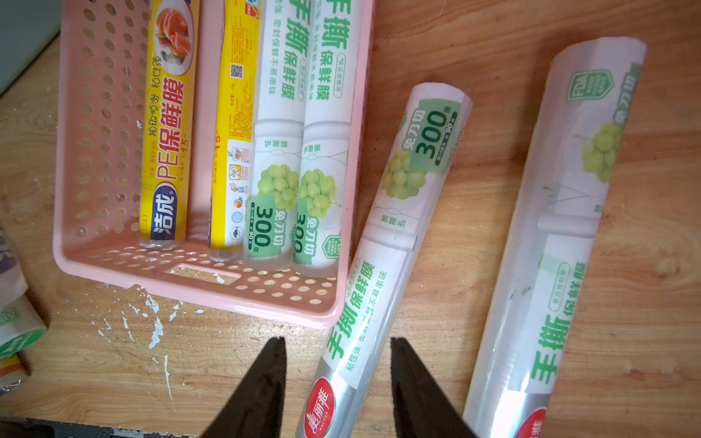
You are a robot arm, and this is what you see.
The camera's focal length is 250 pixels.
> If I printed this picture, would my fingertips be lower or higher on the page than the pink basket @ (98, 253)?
lower
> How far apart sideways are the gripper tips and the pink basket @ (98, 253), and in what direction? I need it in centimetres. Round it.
left 23 centimetres
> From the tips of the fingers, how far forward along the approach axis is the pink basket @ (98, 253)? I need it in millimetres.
124 millimetres
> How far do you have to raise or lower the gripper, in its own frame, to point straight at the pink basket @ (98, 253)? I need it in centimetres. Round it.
down 4 centimetres
